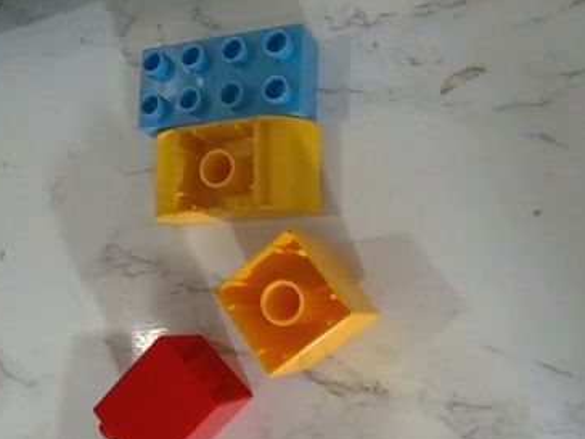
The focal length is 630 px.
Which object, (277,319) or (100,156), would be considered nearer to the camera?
(277,319)

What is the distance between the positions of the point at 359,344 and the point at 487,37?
10.9cm

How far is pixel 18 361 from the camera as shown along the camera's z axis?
0.853ft

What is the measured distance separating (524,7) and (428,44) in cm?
3.0

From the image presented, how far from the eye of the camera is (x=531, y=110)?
0.212m

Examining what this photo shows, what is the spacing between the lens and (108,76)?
0.875 feet

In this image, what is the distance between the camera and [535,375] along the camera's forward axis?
0.653 ft

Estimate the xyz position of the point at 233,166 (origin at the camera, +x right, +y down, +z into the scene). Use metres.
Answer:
(-0.020, -0.018, 0.216)

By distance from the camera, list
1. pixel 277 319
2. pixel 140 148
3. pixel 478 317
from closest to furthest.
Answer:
1. pixel 277 319
2. pixel 478 317
3. pixel 140 148

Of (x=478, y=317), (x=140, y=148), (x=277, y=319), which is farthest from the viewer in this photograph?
(x=140, y=148)

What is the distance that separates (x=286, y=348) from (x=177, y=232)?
0.271ft

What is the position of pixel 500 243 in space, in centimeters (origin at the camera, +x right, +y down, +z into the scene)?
(6.5, 0.8, 20.8)

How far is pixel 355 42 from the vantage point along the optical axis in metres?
0.234

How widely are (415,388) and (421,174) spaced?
0.231 feet

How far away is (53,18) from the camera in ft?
0.921

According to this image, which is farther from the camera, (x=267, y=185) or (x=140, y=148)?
(x=140, y=148)

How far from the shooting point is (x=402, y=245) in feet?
0.714

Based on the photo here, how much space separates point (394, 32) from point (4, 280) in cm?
19.1

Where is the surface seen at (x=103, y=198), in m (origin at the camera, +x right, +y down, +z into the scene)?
(-0.079, -0.009, 0.258)

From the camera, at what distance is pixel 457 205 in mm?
214

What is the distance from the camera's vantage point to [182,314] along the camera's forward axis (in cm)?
23.9

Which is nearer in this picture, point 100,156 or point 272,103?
point 272,103

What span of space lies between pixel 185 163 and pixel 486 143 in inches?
3.94
